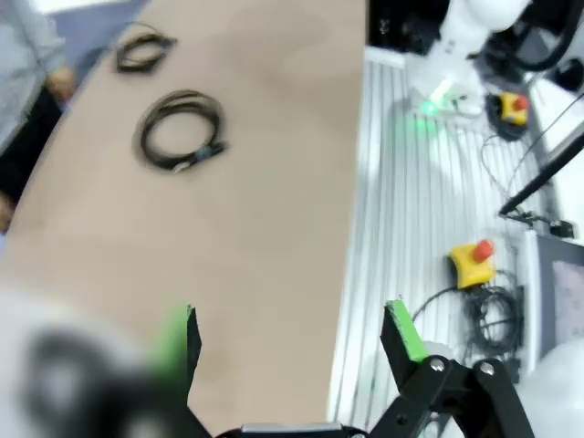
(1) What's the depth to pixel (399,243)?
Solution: Roughly 0.644 meters.
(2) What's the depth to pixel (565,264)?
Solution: Roughly 0.582 meters.
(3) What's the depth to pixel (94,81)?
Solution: Roughly 0.587 meters.
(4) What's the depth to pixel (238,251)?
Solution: Roughly 0.466 meters.
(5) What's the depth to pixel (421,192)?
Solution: Roughly 0.691 meters.
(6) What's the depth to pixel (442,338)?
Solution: Roughly 0.577 meters.
